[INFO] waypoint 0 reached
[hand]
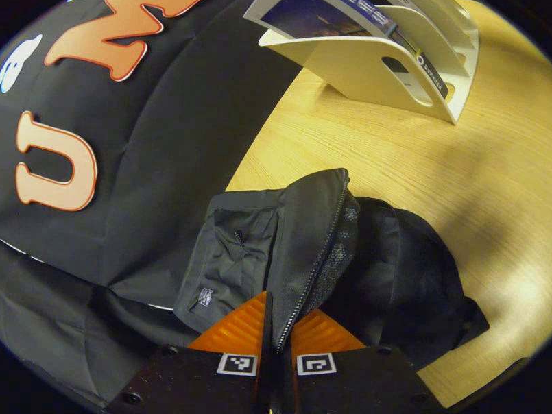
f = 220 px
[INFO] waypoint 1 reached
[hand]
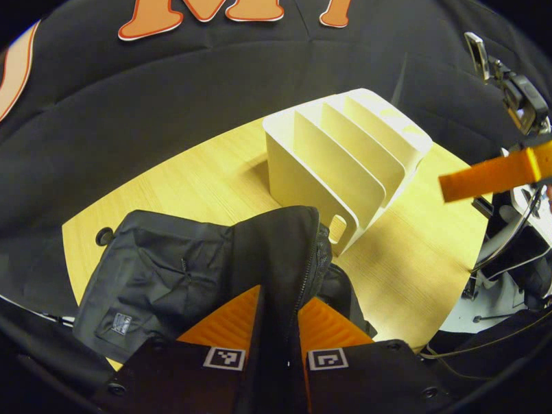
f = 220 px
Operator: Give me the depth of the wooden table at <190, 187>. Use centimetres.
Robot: About 50.8 cm from the camera.
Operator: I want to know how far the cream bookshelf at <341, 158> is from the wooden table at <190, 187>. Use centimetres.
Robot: About 35.6 cm, straight-line.
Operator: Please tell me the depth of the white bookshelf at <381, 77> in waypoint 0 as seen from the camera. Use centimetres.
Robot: It's about 18.7 cm away.
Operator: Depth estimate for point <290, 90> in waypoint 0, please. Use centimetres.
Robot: 53.7 cm, roughly.
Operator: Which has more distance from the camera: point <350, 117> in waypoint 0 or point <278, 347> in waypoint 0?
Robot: point <350, 117> in waypoint 0
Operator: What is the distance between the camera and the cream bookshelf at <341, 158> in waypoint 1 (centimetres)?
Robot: Approximately 36.9 cm.
